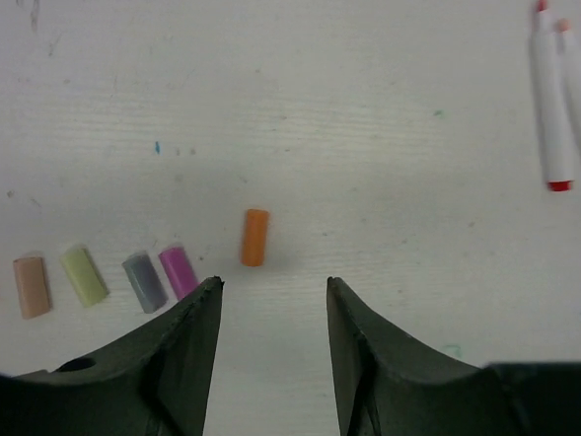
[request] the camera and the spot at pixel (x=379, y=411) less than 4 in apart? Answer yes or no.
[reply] Yes.
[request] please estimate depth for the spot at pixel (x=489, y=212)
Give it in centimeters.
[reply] About 23.2 cm.
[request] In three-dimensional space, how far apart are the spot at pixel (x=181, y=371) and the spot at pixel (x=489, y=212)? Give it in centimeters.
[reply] About 20.9 cm.
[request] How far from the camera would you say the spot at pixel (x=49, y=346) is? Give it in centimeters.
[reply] About 21.1 cm.
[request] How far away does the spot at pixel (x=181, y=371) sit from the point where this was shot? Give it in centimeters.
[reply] About 8.9 cm.
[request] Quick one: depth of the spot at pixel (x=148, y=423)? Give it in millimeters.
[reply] About 69 mm.
